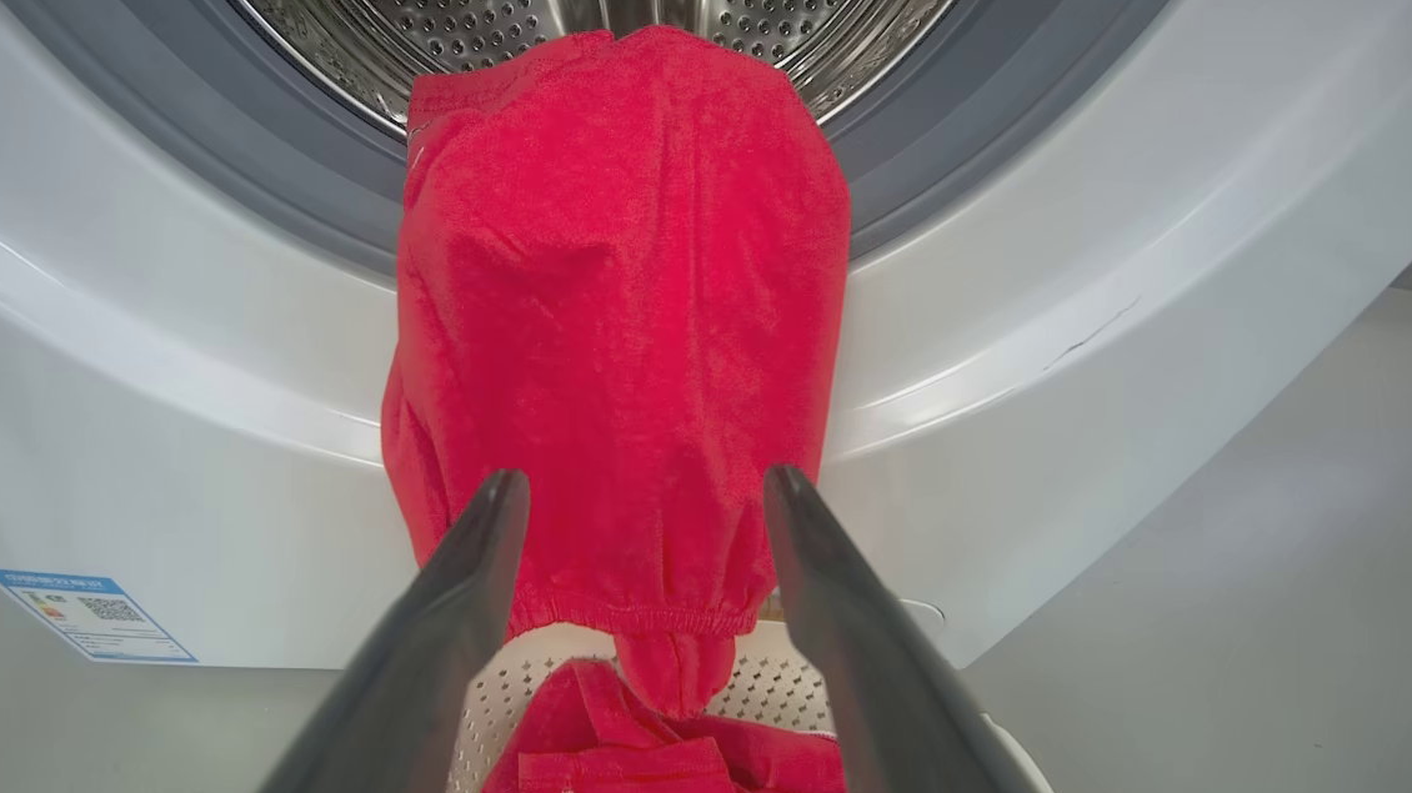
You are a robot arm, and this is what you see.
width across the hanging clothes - 14 centimeters
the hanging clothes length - 21 centimeters
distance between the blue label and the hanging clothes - 40 centimeters
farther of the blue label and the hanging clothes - The blue label
